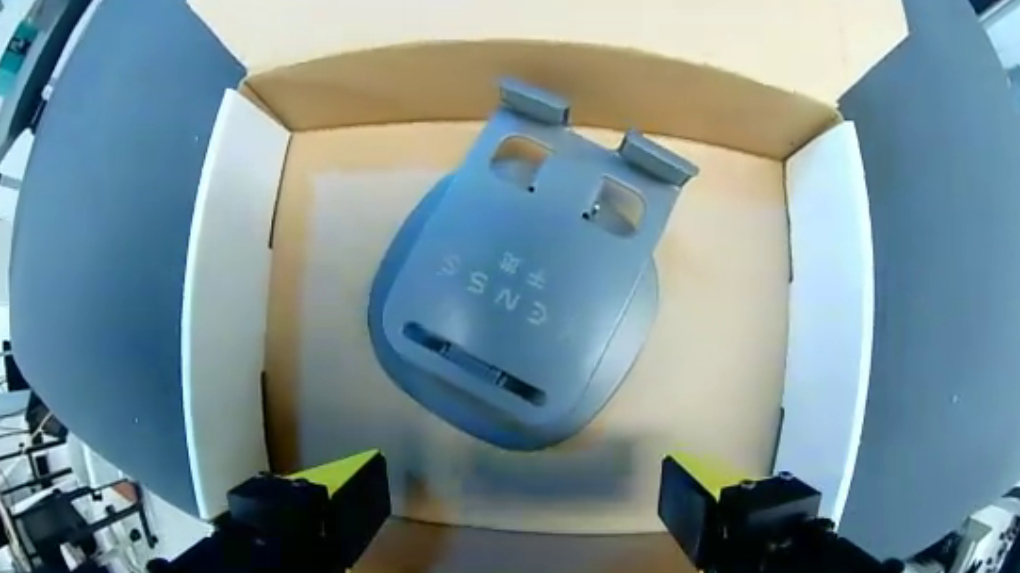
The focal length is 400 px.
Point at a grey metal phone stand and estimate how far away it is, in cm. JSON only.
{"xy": [513, 317], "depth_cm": 10.0}
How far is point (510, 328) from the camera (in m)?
0.100
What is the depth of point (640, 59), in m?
0.087
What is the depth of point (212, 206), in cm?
9.6
